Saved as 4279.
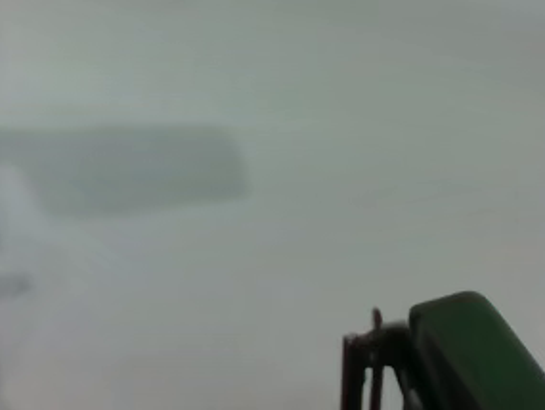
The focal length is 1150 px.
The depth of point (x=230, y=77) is 60.1 centimetres.
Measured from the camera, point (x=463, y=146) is 60.7 centimetres away.
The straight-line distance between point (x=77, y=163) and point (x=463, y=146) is 21.1 centimetres.
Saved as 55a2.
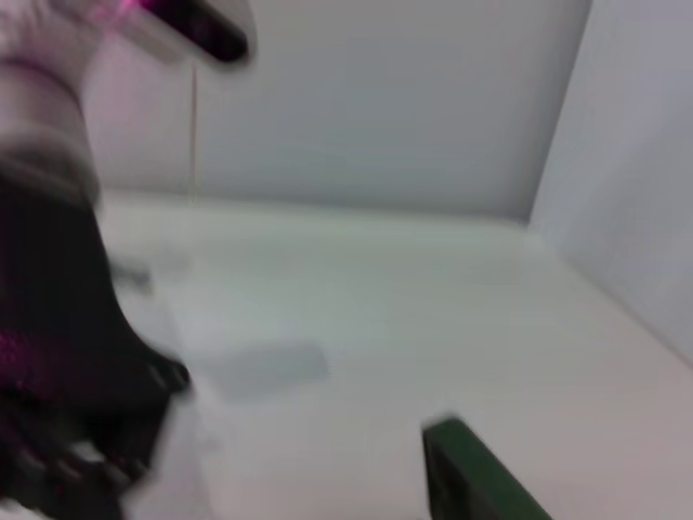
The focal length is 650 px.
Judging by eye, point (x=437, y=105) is 89.1 centimetres from the camera.
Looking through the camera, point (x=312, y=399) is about 51.6 centimetres away.
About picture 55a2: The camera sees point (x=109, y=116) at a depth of 79.7 centimetres.
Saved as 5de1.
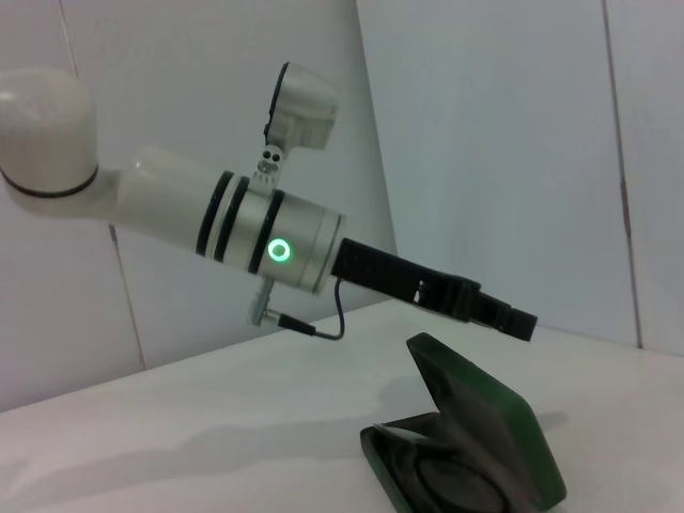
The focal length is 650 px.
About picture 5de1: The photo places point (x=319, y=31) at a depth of 80.4 centimetres.
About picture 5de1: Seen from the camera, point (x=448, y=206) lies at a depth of 75.2 centimetres.
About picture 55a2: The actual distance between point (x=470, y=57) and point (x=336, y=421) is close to 56.8 centimetres.
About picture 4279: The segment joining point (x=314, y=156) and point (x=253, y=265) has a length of 9.7 centimetres.
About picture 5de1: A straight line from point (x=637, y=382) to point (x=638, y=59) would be 24.8 centimetres long.
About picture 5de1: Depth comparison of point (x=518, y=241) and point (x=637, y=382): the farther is point (x=518, y=241).
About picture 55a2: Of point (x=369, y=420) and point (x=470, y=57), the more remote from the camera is point (x=470, y=57).
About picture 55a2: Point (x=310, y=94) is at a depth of 84.1 centimetres.
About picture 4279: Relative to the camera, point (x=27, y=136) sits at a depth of 51.2 centimetres.
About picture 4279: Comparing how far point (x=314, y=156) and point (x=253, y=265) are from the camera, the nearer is point (x=253, y=265).
